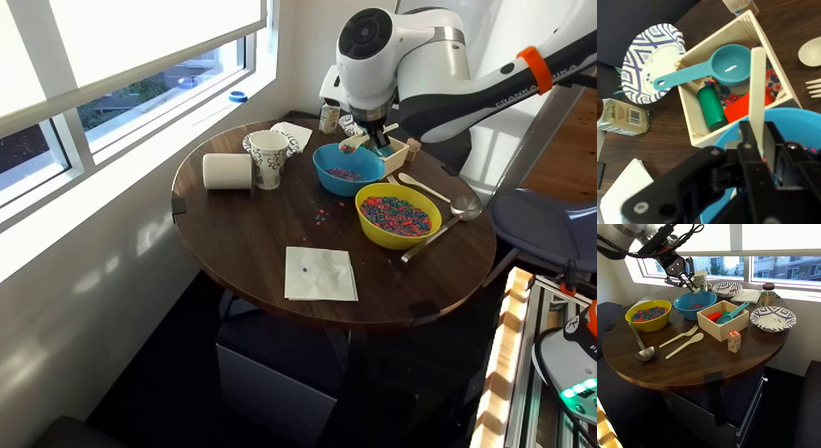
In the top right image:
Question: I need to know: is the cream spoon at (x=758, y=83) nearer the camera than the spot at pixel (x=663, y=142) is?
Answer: Yes.

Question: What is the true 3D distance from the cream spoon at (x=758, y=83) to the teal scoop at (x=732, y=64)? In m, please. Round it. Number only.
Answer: 0.16

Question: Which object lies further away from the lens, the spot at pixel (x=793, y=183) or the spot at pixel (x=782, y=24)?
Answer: spot at pixel (x=782, y=24)

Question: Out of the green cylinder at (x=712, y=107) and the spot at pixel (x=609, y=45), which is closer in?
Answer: green cylinder at (x=712, y=107)

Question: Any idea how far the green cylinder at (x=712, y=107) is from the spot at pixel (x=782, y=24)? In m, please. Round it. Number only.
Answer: 0.16

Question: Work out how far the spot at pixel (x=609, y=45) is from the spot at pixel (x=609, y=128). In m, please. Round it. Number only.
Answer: 0.99

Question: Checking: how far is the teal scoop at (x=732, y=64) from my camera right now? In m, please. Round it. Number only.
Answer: 0.32

